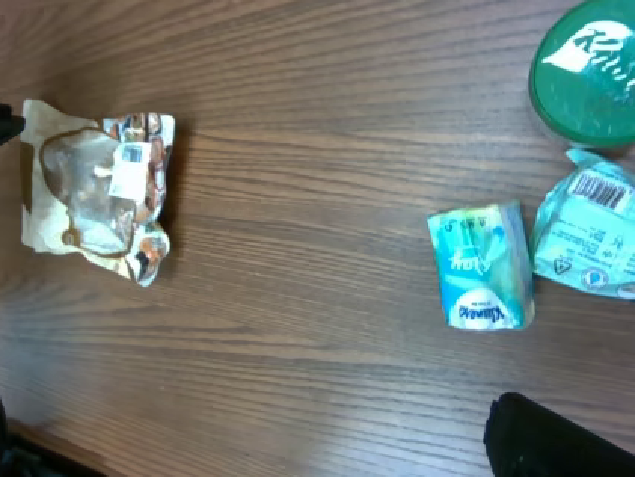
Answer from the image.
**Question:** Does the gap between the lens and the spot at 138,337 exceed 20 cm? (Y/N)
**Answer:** Y.

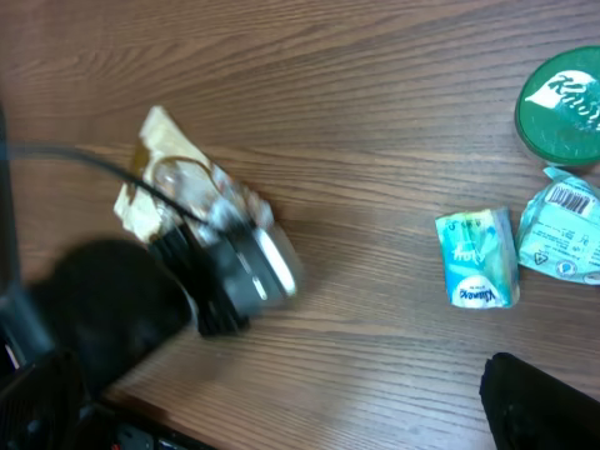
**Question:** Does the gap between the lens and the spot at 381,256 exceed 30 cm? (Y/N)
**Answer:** Y.

